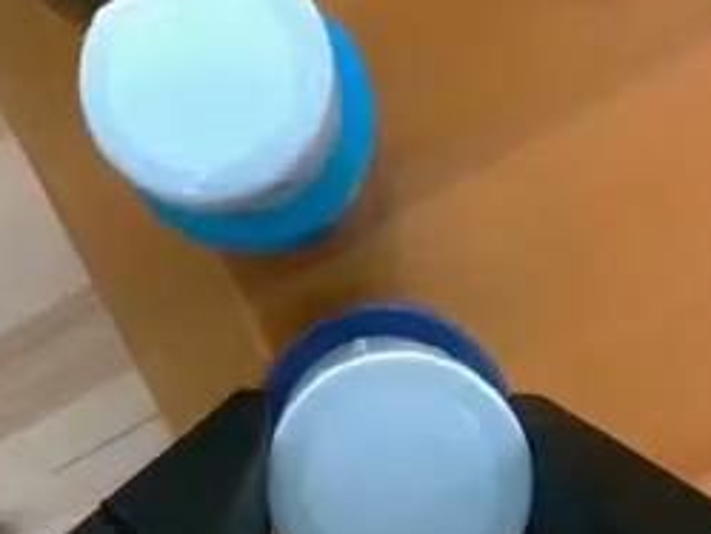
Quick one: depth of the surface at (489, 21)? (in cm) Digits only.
19.0
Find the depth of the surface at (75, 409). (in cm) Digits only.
19.4
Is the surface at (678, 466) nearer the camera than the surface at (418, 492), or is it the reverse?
surface at (418, 492)
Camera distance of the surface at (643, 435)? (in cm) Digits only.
18.7
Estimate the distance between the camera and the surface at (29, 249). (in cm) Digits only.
19.5
